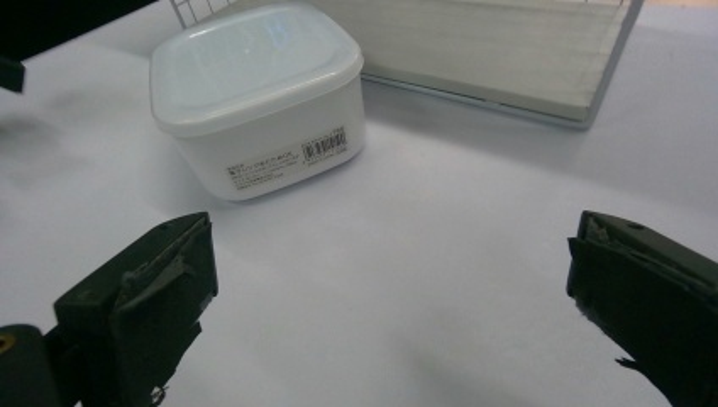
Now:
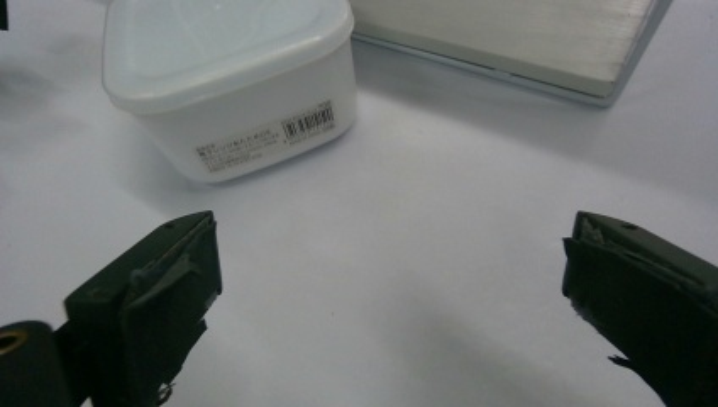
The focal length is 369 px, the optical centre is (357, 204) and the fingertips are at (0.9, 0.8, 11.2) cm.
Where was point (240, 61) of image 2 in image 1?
[269, 92]
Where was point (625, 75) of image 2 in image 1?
[597, 101]
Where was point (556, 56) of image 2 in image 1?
[538, 88]
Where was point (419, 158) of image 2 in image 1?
[422, 176]
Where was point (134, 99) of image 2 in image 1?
[179, 124]
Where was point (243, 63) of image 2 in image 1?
[271, 94]
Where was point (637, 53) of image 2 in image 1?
[605, 83]
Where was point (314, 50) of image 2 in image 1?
[329, 83]
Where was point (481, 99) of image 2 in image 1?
[475, 126]
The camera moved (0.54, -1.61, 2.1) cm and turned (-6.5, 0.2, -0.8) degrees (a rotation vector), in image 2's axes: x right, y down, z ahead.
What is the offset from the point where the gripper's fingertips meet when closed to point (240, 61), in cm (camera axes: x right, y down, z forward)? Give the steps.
In image 1: (269, 92)
Lens distortion: small
With the camera's turn undone = (269, 92) rotated by (6.5, -0.2, 0.8) degrees = (266, 43)
Parallax in x = 266 - 240 = 26 px
Pixels from centre = 266 - 357 = -91 px
Depth = (focal length * move right - pixels from centre * move ahead) / parallax = (369 * 0.54 - (-91) * 2.1) / 26 = (199.26 - (-191.1)) / 26 = 390.36 / 26 = 15.0 cm
Right of the camera = (x - centre x) * depth / focal length = (240 - 357) * 15.0 / 369 = -4.8 cm
Down from the camera = (y - centre y) * depth / focal length = (61 - 204) * 15.0 / 369 = -5.8 cm
From the fingertips = (right, down, depth) - fingertips = (-4.8, -5.8, 15.0) - (0.9, 0.8, 11.2) = (-5.7, -6.6, 3.8) cm
Would the fingertips close on that exact spot? no
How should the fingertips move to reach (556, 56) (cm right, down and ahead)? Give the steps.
In image 1: (538, 88)
Lens distortion: small
With the camera's turn undone = (538, 88) rotated by (6.5, -0.2, 0.8) degrees = (546, 43)
Parallax in y = 43 - 56 = -13 px
Pixels from centre = 43 - 204 = -161 px
Depth = (focal length * move down - pixels from centre * move ahead) / parallax = (369 * (-1.61) - (-161) * 2.1) / (-13) = (-594.09 - (-338.1)) / (-13) = -255.99 / (-13) = 19.7 cm
Right of the camera = (x - centre x) * depth / focal length = (556 - 357) * 19.7 / 369 = 10.6 cm
Down from the camera = (y - centre y) * depth / focal length = (56 - 204) * 19.7 / 369 = -7.9 cm
From the fingertips = (right, down, depth) - fingertips = (10.6, -7.9, 19.7) - (0.9, 0.8, 11.2) = (9.7, -8.7, 8.5) cm
Would the fingertips close on that exact spot? no
